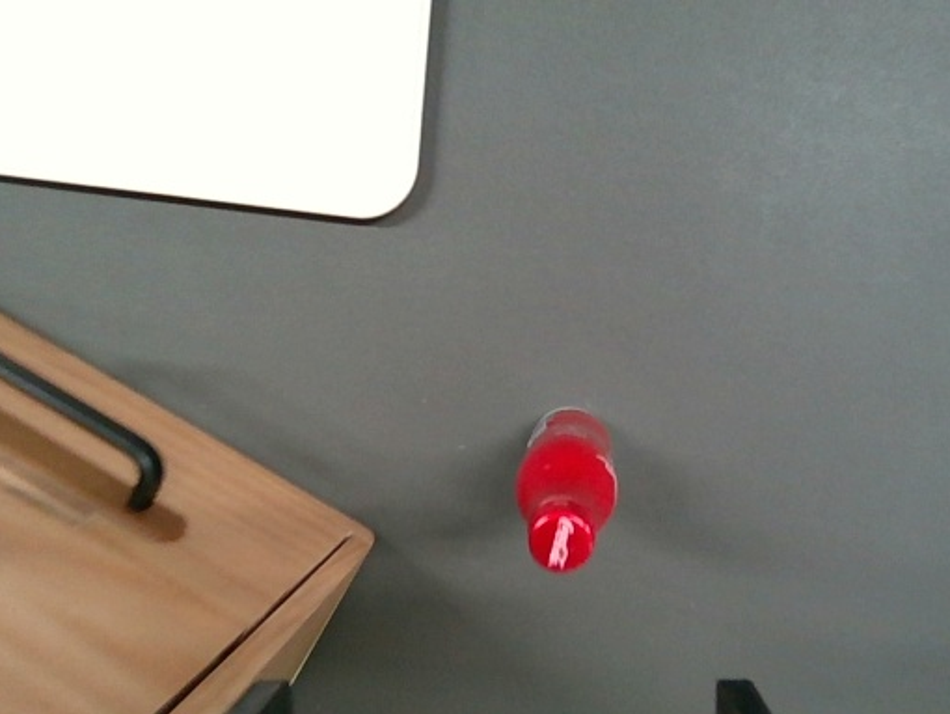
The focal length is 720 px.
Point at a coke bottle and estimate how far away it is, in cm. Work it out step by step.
Pixel: (567, 489)
Opposite edges: (516, 490), (617, 490)
Size in pixels = 617 − 516 = 101 px
Physical size ≈ 5.0 cm
Distance from the camera = focal length × physical size / size in pixels = 720 × 5.0 / 101 = 35.6 cm
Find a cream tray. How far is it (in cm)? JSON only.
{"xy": [179, 94], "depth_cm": 43.3}
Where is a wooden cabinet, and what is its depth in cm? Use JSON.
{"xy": [86, 617], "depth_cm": 27.3}
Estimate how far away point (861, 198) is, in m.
0.434
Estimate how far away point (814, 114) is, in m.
0.425
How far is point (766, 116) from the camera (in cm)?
42.6
